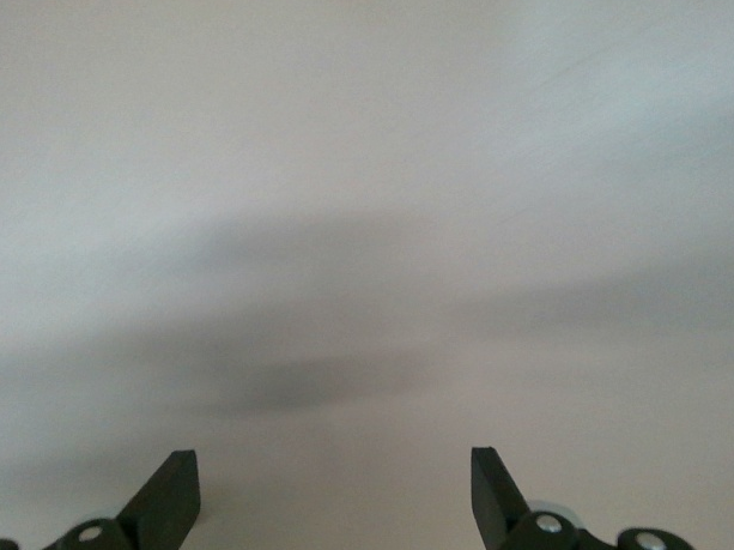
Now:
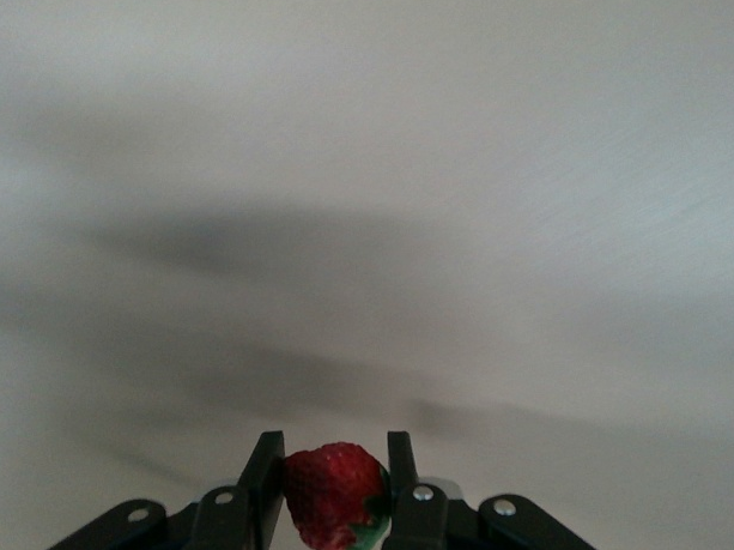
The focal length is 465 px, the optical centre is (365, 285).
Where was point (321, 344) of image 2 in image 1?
[317, 395]
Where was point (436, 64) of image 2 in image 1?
[313, 179]
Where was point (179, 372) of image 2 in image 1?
[227, 452]
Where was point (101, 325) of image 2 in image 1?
[158, 441]
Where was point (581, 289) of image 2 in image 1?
[474, 292]
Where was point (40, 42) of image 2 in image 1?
[33, 262]
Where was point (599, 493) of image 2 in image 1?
[544, 421]
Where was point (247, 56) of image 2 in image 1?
[182, 220]
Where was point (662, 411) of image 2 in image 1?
[562, 351]
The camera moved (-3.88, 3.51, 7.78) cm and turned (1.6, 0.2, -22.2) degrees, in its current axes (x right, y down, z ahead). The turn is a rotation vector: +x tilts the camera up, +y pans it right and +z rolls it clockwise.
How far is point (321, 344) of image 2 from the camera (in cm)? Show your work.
Same point in image 1: (317, 395)
Lens distortion: small
Corrected for the turn = (317, 395) rotated by (-1.6, -0.2, 22.2) degrees = (274, 382)
Disparity in x = 274 − 321 = -47 px
Pixels from centre = 274 − 365 = -91 px
Depth = (focal length × move right − pixels from centre × move ahead) ÷ disparity = (465 × (-3.88) − (-91) × 7.78) ÷ (-47) = (-1804.2 − (-707.98)) ÷ (-47) = -1096.22 ÷ (-47) = 23.3 cm
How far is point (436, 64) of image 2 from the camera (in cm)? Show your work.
Same point in image 1: (313, 179)
Lens distortion: small
Corrected for the turn = (313, 179) rotated by (-1.6, -0.2, 22.2) degrees = (353, 180)
Disparity in y = 180 − 64 = 116 px
Pixels from centre = 180 − 285 = -105 px
Depth = (focal length × move down − pixels from centre × move ahead) ÷ disparity = (465 × 3.51 − (-105) × 7.78) ÷ 116 = (1632.15 − (-816.9)) ÷ 116 = 2449.05 ÷ 116 = 21.1 cm
